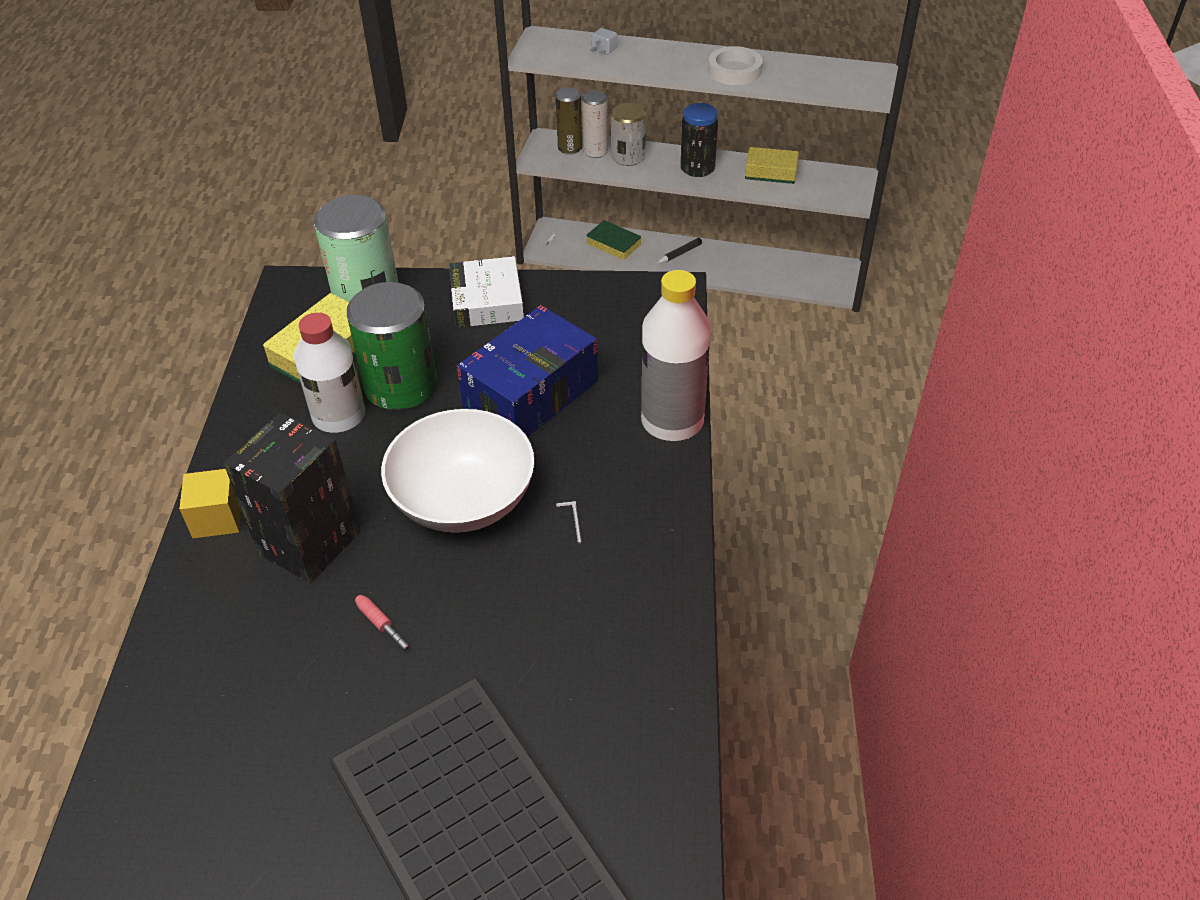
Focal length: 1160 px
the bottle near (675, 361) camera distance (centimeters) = 104.7
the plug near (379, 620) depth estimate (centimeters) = 97.6
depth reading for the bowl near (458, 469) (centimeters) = 109.8
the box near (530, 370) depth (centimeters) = 110.8
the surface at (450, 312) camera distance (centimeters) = 125.8
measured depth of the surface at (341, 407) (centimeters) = 111.8
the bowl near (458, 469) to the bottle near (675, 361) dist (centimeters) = 23.1
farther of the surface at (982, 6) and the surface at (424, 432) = surface at (982, 6)
